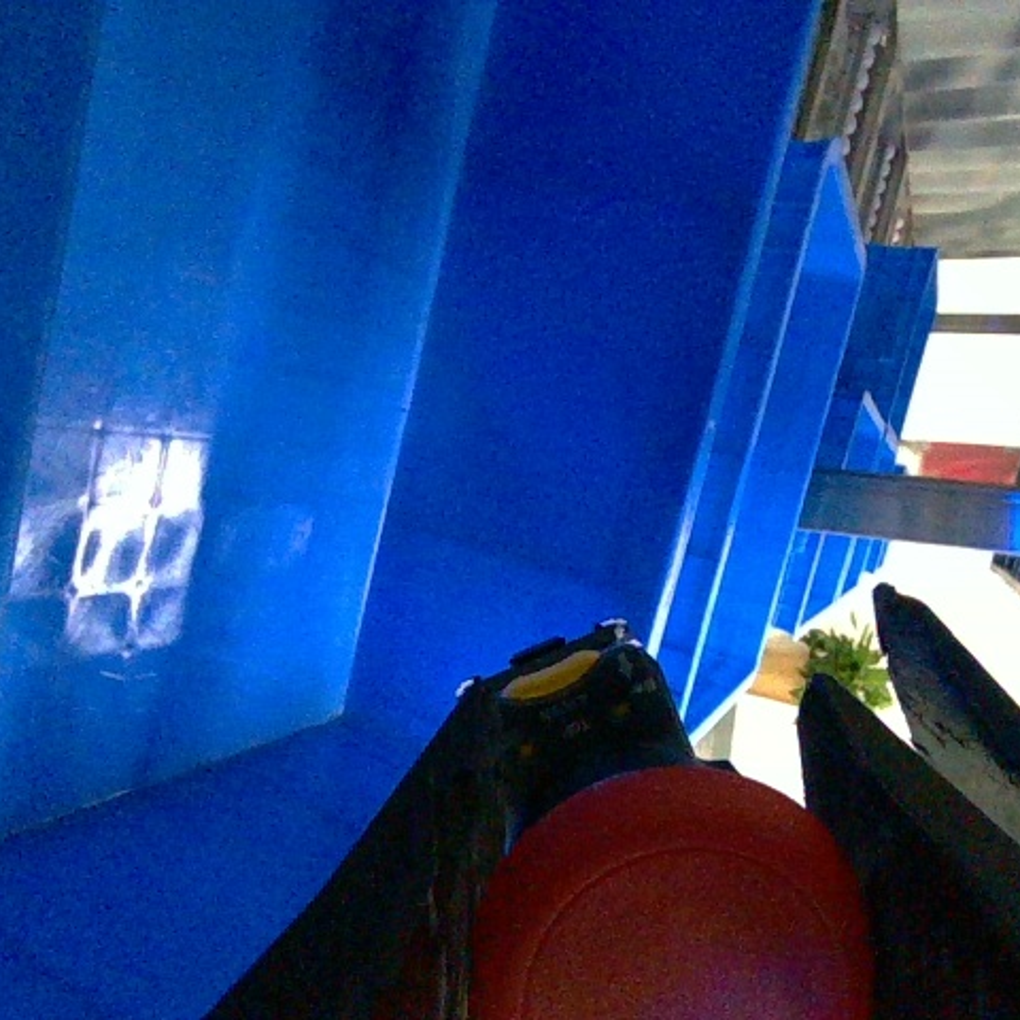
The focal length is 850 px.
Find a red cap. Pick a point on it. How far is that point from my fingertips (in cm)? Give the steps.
Where the fingertips would meet: pixel (629, 702), depth ≈ 10.2 cm
Red cap: pixel (676, 893), depth ≈ 7.3 cm
Ahead = object depth − fingertip depth = 7.3 − 10.2 = -2.9 cm
Right of the fingertips ≈ 0.2 cm
Down from the fingertips ≈ 1.0 cm
Distance = √(ahead² + right² + down²) = √((-2.9)² + 0.2² + 1.0²) = 3.1 cm
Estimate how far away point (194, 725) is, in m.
0.366
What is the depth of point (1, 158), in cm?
9.6
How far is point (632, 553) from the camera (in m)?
0.415
